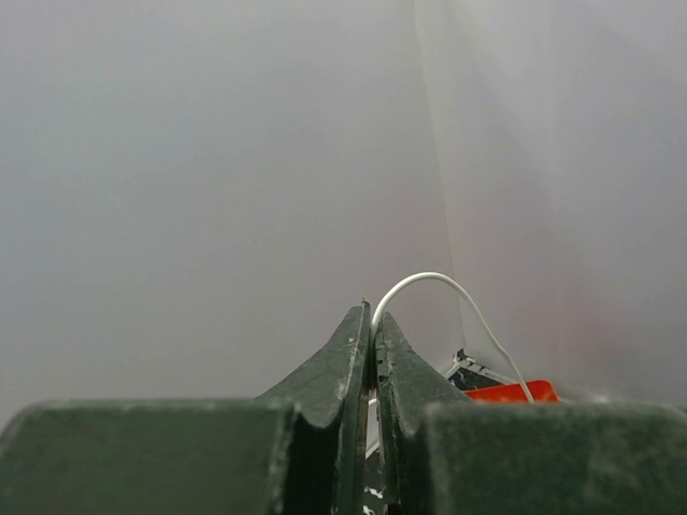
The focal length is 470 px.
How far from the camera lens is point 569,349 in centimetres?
83.9

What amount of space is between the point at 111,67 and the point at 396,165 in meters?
0.46

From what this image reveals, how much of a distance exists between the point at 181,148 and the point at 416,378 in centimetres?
59.6

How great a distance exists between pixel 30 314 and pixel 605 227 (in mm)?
775

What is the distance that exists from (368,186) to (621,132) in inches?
15.56

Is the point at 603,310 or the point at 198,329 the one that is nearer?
the point at 198,329

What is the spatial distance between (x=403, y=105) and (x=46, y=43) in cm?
52.3

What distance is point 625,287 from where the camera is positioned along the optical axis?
700 millimetres

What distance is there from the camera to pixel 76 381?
585 millimetres

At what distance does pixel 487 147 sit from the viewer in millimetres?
791

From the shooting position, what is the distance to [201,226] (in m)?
0.65

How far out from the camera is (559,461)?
30 millimetres

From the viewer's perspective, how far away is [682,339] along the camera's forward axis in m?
0.66

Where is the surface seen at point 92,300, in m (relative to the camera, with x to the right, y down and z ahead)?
(-0.302, 0.052, 0.583)

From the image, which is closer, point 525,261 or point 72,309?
point 72,309

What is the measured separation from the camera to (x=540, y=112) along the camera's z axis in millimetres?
690

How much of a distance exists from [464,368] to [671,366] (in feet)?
1.41

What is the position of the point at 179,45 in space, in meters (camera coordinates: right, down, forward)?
(-0.204, -0.264, 0.595)

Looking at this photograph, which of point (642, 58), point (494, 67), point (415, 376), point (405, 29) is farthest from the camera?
point (405, 29)

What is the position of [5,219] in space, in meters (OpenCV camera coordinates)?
(-0.360, -0.040, 0.522)

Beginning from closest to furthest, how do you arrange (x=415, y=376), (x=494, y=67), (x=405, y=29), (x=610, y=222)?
(x=415, y=376) → (x=610, y=222) → (x=494, y=67) → (x=405, y=29)

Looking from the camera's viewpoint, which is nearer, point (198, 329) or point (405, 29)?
point (198, 329)

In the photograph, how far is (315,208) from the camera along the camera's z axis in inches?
29.54
